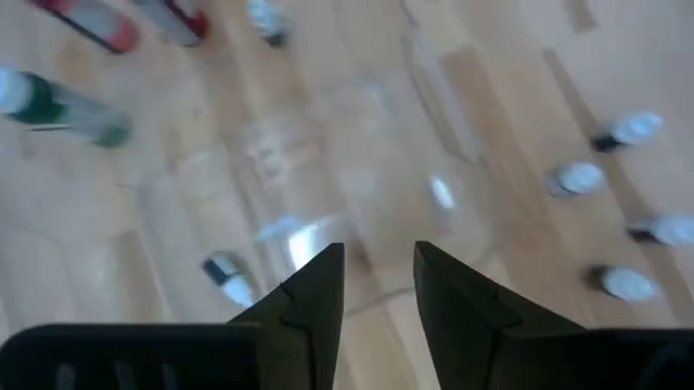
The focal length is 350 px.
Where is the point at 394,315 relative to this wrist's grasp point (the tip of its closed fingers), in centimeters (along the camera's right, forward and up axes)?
(2.3, 15.1, -6.8)

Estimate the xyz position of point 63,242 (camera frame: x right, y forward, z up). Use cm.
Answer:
(-25.2, 30.5, -3.8)

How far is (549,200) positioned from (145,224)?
1.062 ft

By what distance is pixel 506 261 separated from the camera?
0.258 metres

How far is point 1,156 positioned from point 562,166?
19.07 inches

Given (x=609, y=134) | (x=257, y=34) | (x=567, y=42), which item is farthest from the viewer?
(x=257, y=34)

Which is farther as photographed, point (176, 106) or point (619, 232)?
point (176, 106)

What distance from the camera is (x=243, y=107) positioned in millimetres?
294

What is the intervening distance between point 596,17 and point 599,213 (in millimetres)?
151

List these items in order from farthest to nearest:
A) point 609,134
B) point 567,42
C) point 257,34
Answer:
point 257,34
point 567,42
point 609,134

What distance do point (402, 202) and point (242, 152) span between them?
0.451 ft

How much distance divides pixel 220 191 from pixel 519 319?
26.7 centimetres

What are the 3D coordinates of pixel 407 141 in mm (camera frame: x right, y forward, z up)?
(45, 275, 45)

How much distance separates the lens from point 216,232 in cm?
28.6

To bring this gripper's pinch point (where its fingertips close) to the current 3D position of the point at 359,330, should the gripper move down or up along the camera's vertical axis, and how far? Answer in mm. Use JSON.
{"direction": "down", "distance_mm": 80}

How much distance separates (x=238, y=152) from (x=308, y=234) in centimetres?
9.1

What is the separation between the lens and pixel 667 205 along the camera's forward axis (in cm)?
24.9

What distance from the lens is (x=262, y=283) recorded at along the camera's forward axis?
277 mm

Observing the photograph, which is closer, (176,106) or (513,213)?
(513,213)

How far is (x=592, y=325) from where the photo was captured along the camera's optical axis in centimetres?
24.3

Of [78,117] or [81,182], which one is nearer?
[78,117]

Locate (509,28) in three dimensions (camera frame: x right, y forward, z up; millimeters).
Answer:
(125, 274, 134)

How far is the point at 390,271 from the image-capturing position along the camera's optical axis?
0.867 ft

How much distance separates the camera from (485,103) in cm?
27.2

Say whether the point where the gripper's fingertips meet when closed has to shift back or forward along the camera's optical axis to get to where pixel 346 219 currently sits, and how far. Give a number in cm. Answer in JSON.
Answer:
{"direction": "forward", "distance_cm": 16.3}

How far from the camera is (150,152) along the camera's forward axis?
302 millimetres

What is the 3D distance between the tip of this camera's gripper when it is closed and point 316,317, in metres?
0.049
